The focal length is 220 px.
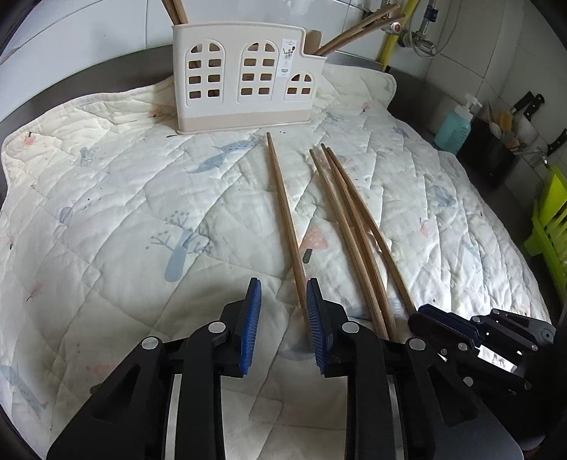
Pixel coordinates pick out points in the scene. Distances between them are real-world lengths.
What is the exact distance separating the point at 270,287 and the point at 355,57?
43.0cm

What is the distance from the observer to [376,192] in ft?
0.741

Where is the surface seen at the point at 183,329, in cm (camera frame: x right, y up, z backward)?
(-6.0, -6.0, -11.6)

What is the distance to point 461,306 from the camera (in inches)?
5.95

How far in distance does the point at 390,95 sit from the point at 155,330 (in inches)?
22.56

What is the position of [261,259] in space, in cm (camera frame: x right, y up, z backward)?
(-1.6, -2.1, -15.6)

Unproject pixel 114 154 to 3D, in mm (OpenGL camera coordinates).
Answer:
(-207, 92, -204)

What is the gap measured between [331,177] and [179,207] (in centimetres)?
15.3

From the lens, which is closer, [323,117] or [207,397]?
[207,397]

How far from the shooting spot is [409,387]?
0.048 meters

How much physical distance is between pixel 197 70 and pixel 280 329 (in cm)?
26.0

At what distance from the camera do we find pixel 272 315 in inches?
5.24

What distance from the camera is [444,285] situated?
0.164 m

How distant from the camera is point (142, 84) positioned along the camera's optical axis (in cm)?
21.3

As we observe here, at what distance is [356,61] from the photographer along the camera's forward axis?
0.321 metres

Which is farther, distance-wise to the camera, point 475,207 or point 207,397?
point 475,207

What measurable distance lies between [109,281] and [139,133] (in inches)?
8.39

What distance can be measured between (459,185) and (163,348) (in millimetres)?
416

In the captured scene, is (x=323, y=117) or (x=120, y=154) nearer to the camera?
(x=120, y=154)

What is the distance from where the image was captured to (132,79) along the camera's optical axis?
200mm

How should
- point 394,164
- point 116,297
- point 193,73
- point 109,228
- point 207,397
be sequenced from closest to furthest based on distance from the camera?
point 207,397
point 116,297
point 109,228
point 193,73
point 394,164

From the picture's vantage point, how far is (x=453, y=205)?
0.243m

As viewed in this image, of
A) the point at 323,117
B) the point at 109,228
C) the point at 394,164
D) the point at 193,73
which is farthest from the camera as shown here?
the point at 323,117
